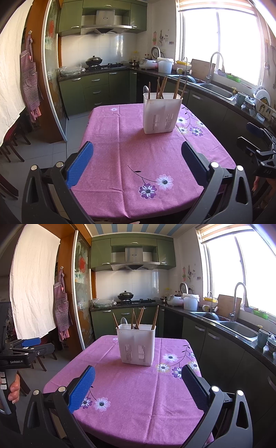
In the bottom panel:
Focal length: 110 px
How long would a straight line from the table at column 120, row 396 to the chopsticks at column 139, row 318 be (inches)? 11.5 in or so.
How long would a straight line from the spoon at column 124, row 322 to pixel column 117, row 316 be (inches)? 60.4 in or so.
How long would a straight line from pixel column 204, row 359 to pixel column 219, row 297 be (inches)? 35.2 in or so.
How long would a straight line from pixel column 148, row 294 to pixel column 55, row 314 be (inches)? 77.3 in or so.
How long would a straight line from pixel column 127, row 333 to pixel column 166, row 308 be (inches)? 51.6 in or so.
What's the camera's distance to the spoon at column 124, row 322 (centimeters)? Approximately 43.2 cm.
